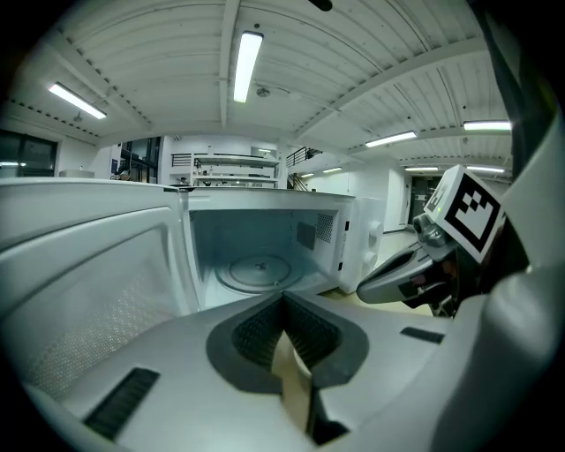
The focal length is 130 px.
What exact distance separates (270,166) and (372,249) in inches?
136.40

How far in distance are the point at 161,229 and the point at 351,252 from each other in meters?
0.357

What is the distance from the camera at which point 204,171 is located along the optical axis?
267.7 centimetres

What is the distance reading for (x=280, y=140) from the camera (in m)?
3.261

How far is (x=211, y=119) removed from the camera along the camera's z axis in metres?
2.475

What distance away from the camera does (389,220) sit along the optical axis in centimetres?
418.7

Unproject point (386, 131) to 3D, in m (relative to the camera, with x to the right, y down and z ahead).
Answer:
(2.716, -2.464, 2.493)

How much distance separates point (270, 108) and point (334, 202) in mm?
3156

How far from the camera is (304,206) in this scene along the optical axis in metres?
0.239

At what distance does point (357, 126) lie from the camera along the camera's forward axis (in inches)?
101.39

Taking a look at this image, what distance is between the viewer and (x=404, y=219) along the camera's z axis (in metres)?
4.598

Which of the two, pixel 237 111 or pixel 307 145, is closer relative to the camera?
pixel 237 111

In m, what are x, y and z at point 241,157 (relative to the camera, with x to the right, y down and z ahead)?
(-0.866, -1.495, 2.632)

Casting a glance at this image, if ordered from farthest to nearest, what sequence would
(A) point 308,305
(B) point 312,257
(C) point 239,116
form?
(C) point 239,116 → (B) point 312,257 → (A) point 308,305

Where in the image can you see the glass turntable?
(258, 269)

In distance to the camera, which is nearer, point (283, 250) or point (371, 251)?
point (371, 251)

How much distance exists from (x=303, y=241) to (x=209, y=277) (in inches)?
11.55

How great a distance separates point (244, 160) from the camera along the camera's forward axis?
8.965 feet
